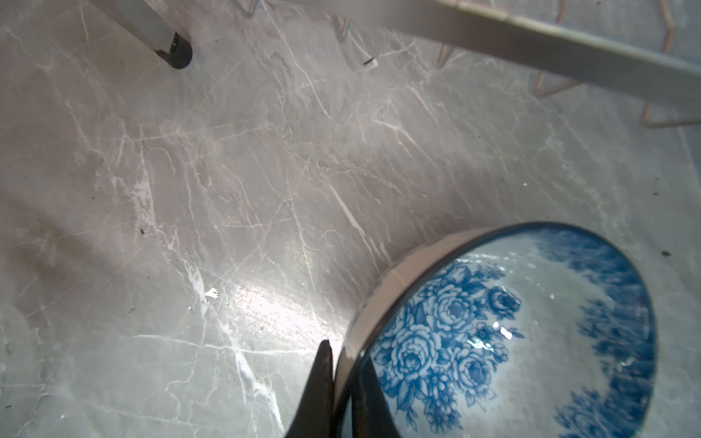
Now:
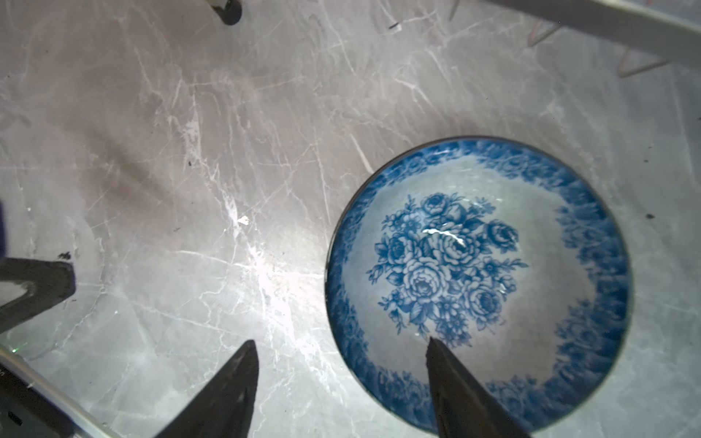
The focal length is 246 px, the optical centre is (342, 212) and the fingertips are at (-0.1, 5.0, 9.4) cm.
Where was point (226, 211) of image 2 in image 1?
[190, 284]
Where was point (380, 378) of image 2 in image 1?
out of view
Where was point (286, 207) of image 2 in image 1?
[261, 274]
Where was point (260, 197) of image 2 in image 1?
[229, 265]
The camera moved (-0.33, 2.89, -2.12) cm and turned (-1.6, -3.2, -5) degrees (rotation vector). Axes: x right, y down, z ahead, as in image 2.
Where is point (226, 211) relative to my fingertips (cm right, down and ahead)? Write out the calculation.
Same point in image 1: (190, 284)
Lens distortion: small, but non-square pixels can throw off triangulation
Depth ≈ 17.3 cm
Right of the camera = (x - centre x) * depth / focal length = (226 - 342) * 17.3 / 246 = -8.2 cm
Down from the camera = (y - centre y) * depth / focal length = (211 - 212) * 17.3 / 246 = -0.1 cm
From the fingertips = (right, down, depth) - fingertips = (-8.2, -0.1, 17.3) - (-0.1, 5.0, 9.4) = (-8.1, -5.1, 7.9) cm
Is that point where the fingertips would close? no
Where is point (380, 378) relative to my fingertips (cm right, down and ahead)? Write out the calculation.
Same point in image 1: out of view, so can't triangulate
Depth ≈ 11.3 cm
Right of the camera ≈ 1.8 cm
Down from the camera ≈ 7.2 cm
From the fingertips = (right, down, depth) - fingertips = (1.8, 7.2, 11.3) - (-0.1, 5.0, 9.4) = (1.9, 2.2, 1.9) cm
Is that point where the fingertips would close? no
